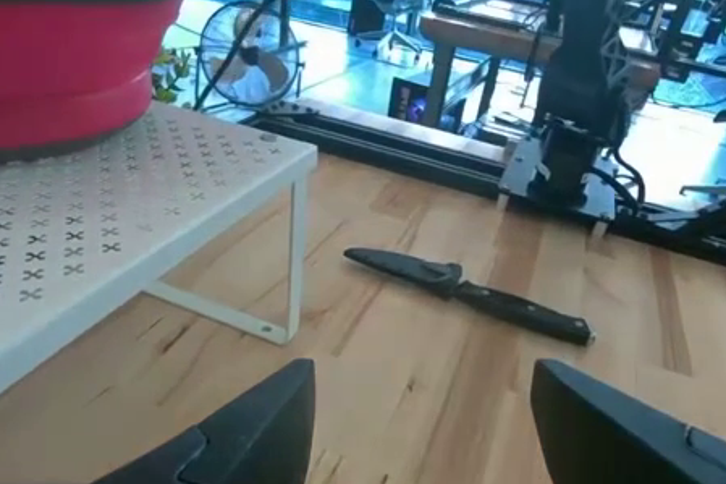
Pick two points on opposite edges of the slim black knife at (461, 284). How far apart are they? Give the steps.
Physical span ≈ 19.4 cm
Edges: (367, 247), (594, 338)
Span in the image = √((594 − 367)² + (338 − 247)²) = 245 px
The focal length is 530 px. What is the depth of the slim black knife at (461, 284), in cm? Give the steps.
Distance from the camera = focal length × physical span ÷ span in the image = 530 × 19.4 ÷ 245 = 42.0 cm
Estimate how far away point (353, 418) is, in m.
0.310
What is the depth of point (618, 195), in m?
0.579
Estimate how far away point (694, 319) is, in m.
0.453
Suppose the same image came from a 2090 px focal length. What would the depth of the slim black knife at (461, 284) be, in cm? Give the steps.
Distance from the camera = focal length × physical span ÷ span in the image = 2090 × 19.4 ÷ 245 = 165.5 cm
